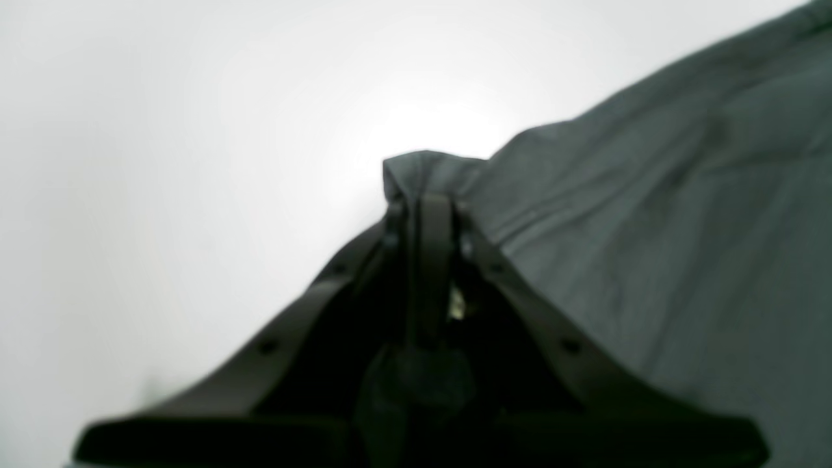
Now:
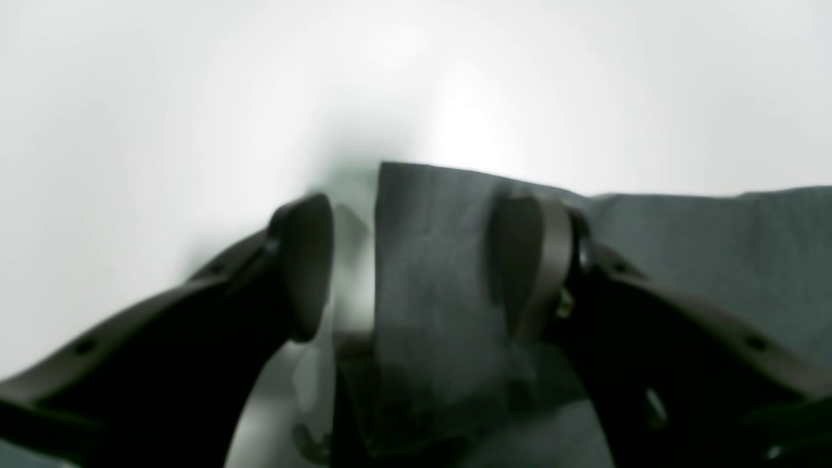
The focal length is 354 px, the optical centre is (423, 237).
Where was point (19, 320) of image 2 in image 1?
[148, 237]
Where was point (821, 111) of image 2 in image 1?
out of view
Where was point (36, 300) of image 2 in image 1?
[167, 218]
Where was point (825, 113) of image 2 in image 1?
out of view
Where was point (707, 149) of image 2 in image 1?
out of view
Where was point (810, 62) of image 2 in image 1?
out of view
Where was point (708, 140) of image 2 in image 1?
out of view
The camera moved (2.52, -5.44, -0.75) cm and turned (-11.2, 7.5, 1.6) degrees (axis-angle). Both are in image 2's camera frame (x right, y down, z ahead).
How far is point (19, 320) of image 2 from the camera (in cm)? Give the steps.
Match in image 1: (148, 237)
Lens distortion: too large to triangulate
Depth by eye ≈ 13.1 cm
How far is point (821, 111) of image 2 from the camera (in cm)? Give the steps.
Match in image 1: out of view, so can't triangulate
Depth by eye ≈ 14.1 cm
